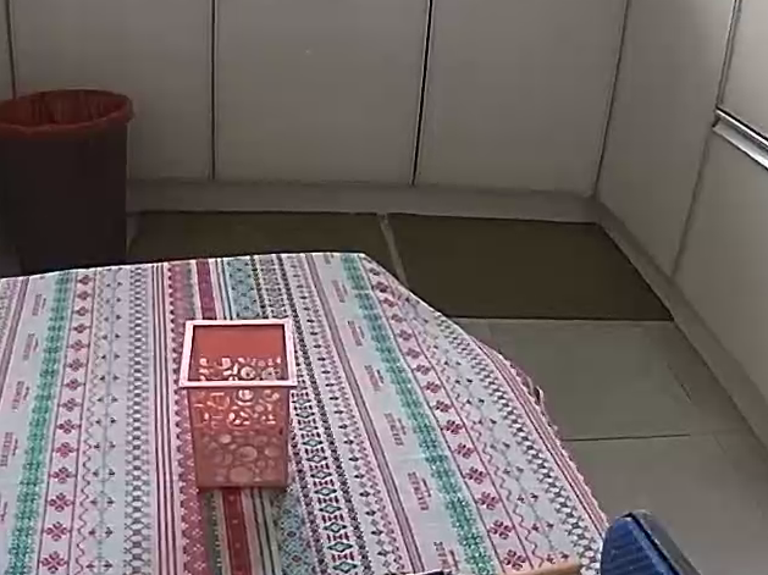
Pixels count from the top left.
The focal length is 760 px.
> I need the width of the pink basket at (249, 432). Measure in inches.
The pink basket at (249, 432): about 2.7 inches.
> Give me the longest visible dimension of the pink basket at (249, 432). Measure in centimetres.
Probably 12.0 centimetres.
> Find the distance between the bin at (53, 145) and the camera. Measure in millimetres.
Approximately 1128 millimetres.
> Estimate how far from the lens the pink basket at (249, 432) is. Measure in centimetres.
50.7 centimetres or so.
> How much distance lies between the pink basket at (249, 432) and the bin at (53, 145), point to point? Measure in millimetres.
My estimate is 796 millimetres.
